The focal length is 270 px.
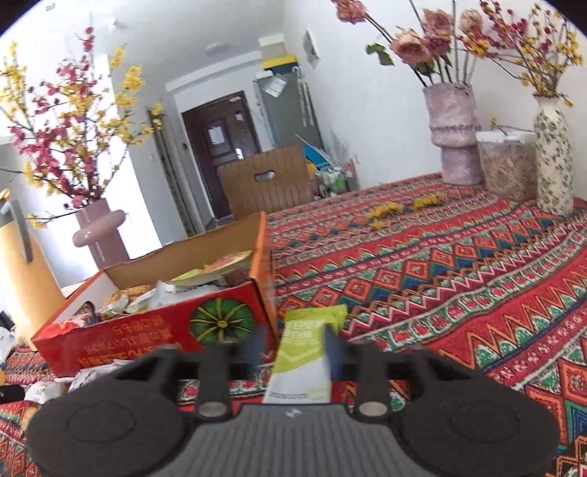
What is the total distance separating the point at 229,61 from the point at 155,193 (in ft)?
8.43

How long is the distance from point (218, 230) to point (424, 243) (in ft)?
0.98

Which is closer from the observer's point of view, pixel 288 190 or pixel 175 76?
pixel 288 190

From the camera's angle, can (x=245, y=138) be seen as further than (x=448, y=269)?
Yes

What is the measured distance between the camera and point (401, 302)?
0.24m

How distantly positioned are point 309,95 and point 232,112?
209.2 cm

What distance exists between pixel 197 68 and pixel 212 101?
662mm

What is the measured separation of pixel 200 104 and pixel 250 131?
1019 millimetres

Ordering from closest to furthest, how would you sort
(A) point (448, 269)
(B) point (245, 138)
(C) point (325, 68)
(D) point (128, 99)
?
1. (A) point (448, 269)
2. (D) point (128, 99)
3. (C) point (325, 68)
4. (B) point (245, 138)

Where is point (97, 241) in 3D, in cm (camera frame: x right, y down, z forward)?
(-43.9, -5.3, 49.2)

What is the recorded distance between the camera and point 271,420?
0.05m

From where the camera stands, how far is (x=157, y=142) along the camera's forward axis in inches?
122.02

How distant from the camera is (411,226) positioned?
0.38m

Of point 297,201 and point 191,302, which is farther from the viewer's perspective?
point 297,201

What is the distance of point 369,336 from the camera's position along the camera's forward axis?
0.701 feet

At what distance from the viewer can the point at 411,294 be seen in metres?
0.24

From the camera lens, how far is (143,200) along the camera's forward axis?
253.3 cm

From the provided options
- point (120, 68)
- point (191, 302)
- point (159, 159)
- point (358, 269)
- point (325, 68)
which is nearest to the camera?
point (191, 302)

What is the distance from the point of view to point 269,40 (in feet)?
9.19

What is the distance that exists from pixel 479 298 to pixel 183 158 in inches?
177.46

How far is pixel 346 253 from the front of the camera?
0.37m

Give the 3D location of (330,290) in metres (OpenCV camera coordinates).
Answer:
(0.040, 0.028, 0.294)

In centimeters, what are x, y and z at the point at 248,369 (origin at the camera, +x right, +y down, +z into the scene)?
(-1.6, 3.6, 9.0)
